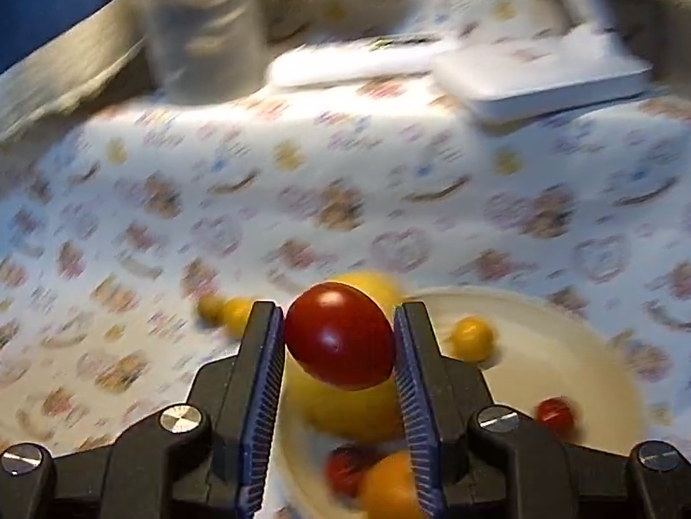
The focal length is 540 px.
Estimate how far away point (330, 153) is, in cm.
32.4
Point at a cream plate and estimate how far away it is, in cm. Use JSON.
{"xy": [548, 352], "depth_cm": 29.5}
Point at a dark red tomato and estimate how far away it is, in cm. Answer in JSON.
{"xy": [335, 329], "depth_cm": 11.7}
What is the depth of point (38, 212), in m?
0.418
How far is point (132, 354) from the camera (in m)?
0.342
